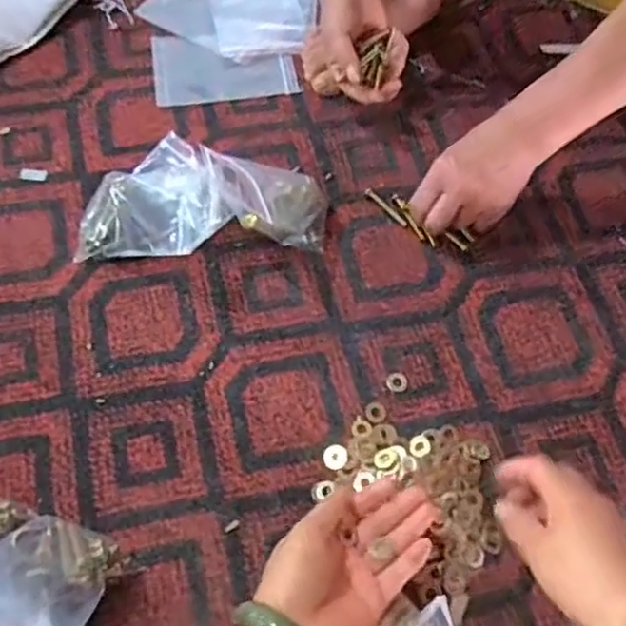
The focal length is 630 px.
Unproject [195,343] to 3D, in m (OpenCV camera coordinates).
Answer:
(-0.101, 0.027, 0.544)

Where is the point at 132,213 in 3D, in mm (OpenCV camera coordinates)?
(-157, -87, 552)

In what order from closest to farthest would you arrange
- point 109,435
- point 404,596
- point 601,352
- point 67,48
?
point 404,596
point 109,435
point 601,352
point 67,48

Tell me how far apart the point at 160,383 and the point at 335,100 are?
0.352 metres

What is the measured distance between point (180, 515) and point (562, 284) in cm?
39.0

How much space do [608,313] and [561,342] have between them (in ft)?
0.190

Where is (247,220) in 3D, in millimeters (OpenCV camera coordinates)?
(-56, -79, 541)

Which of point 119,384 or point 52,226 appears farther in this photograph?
point 52,226

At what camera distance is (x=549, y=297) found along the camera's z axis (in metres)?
0.576

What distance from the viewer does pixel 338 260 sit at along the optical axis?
58.6cm

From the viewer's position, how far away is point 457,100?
26.13 inches

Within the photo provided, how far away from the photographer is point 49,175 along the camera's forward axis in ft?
2.030

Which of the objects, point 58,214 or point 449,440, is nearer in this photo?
point 449,440

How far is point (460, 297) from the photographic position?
0.574m

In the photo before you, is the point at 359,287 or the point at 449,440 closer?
the point at 449,440

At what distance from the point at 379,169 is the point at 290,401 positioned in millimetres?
256

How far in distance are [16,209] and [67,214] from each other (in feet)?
0.156

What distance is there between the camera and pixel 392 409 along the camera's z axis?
0.528 metres

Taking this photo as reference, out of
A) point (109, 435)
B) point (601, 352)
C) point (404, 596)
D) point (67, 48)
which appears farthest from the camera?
point (67, 48)

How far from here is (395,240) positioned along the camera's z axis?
59.7 cm

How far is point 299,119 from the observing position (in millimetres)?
658

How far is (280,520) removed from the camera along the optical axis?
485 mm

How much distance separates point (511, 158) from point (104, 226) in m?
0.354
